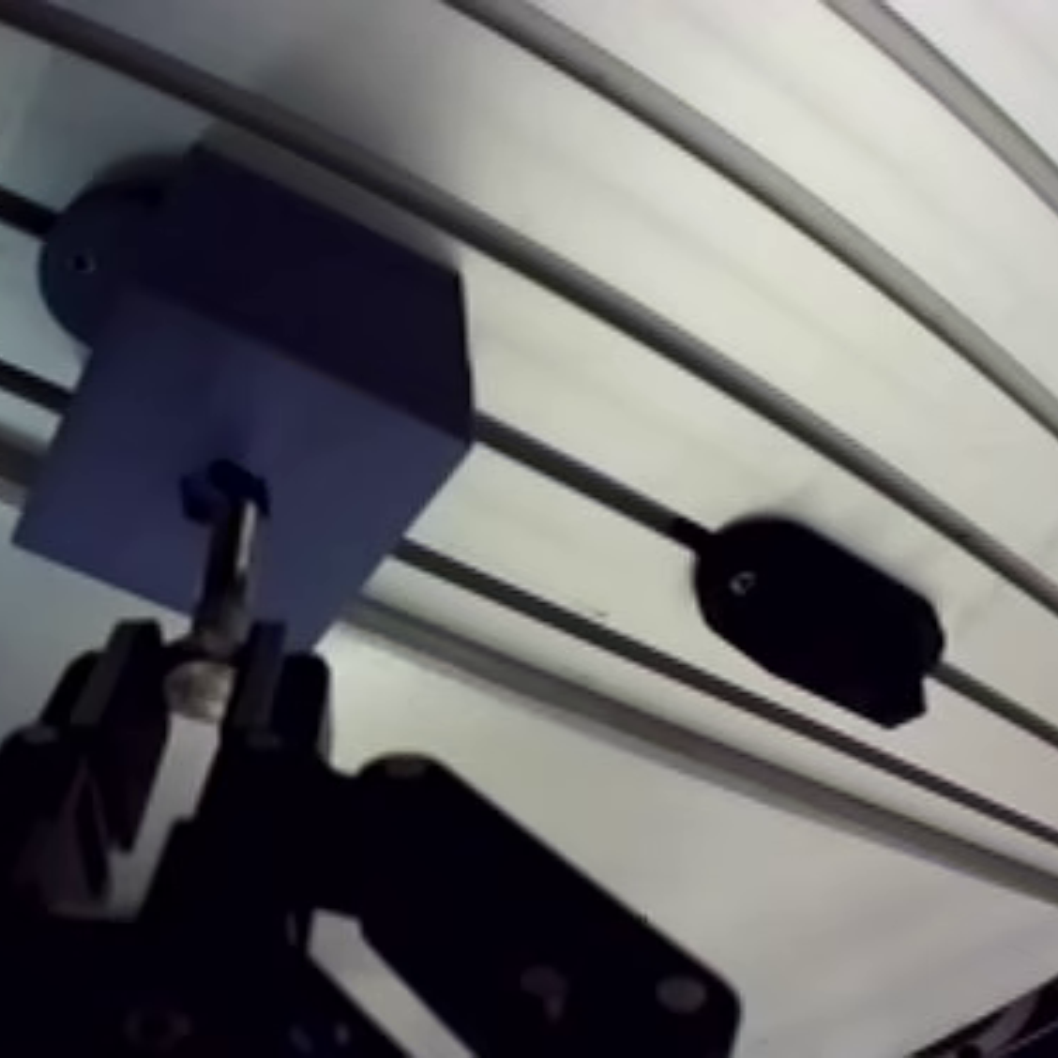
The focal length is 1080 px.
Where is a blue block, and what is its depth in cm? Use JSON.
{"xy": [265, 324], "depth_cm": 20.0}
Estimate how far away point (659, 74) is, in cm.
22.2
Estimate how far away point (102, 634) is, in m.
0.333
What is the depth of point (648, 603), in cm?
33.7
